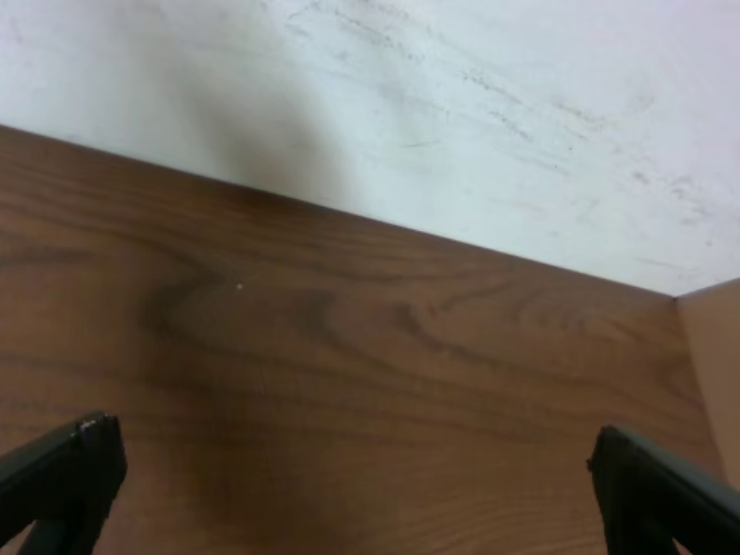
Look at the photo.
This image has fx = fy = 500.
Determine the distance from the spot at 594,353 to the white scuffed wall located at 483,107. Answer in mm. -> approximately 295 mm
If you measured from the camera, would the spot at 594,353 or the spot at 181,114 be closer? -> the spot at 181,114
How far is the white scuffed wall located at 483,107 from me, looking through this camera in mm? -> approximately 273 mm
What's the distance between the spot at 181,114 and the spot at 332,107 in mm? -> approximately 82 mm
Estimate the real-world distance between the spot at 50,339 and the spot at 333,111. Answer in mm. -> approximately 187 mm
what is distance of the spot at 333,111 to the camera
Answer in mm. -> approximately 271 mm
